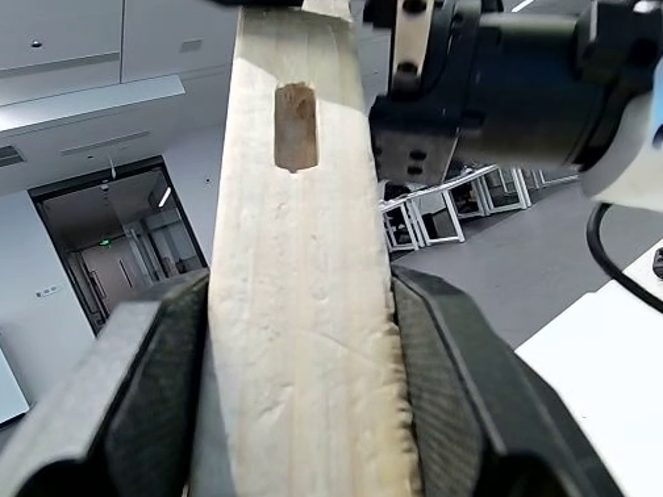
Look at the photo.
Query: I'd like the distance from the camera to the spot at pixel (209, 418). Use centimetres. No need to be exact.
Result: About 7 cm.
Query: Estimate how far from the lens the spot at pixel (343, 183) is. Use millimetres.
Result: About 100 mm.
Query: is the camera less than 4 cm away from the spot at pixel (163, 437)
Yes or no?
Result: No.
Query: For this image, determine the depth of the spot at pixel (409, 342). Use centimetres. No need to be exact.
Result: About 8 cm.
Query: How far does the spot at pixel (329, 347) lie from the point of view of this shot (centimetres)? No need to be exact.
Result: About 8 cm.
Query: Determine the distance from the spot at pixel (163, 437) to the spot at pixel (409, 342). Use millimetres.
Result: About 46 mm.
